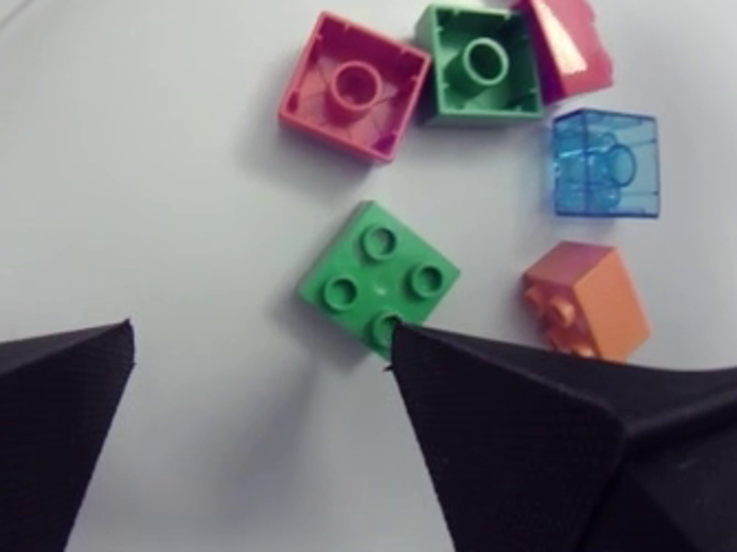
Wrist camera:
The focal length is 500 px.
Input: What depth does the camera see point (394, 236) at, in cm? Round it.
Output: about 13 centimeters
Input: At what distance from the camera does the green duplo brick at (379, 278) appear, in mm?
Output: about 131 millimeters
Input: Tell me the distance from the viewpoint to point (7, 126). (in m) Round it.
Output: about 0.12 meters
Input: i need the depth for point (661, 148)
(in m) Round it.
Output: about 0.16 meters
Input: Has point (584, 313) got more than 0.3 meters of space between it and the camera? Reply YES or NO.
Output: NO
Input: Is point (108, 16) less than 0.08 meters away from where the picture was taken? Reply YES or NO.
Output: NO
